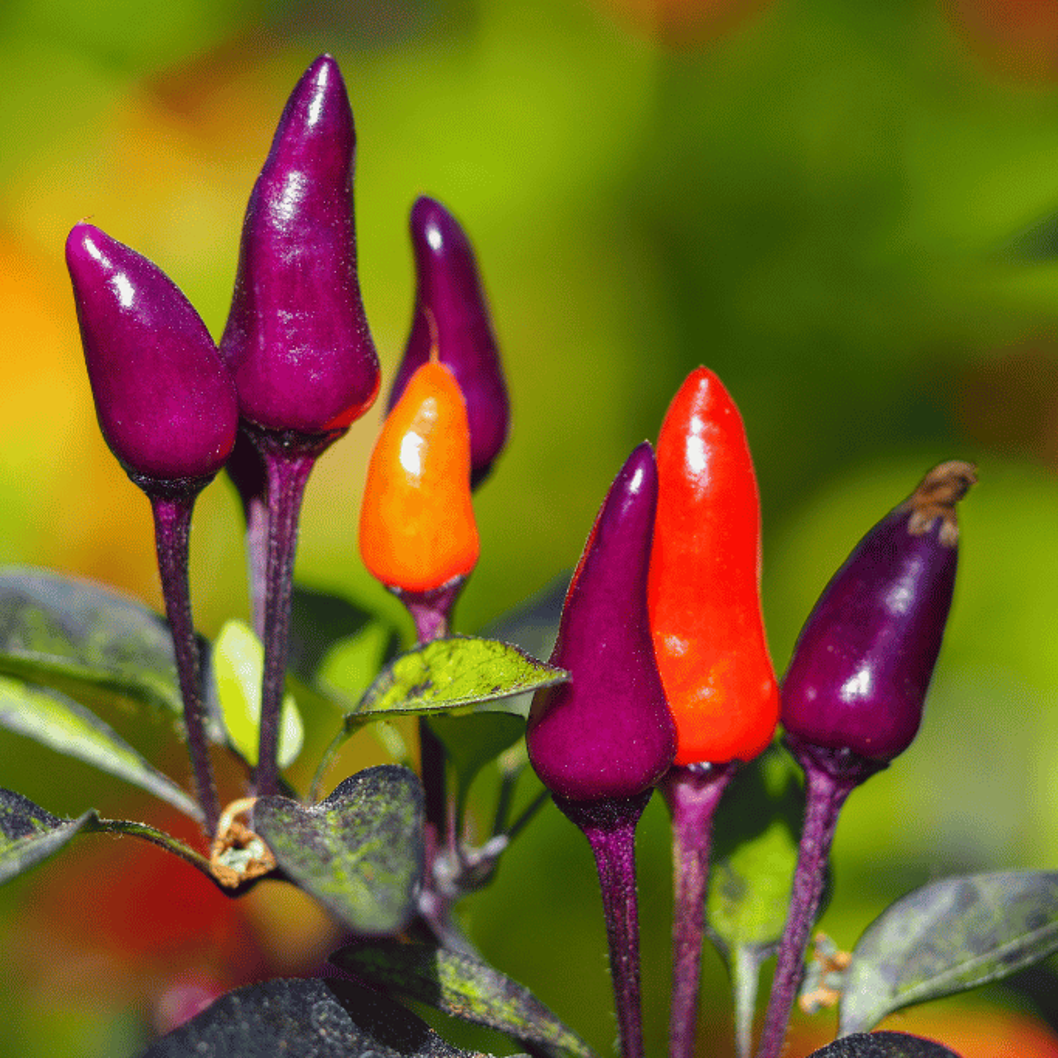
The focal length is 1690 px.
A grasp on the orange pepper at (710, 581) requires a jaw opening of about 0.007m.
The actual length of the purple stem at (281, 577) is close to 0.025m.
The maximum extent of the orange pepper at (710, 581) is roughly 0.024m.
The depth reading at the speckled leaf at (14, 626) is 0.122m.
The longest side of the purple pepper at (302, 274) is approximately 0.024m.
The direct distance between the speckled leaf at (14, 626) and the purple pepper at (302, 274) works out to 0.035m.
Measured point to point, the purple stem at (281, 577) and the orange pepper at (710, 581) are 0.030m apart.
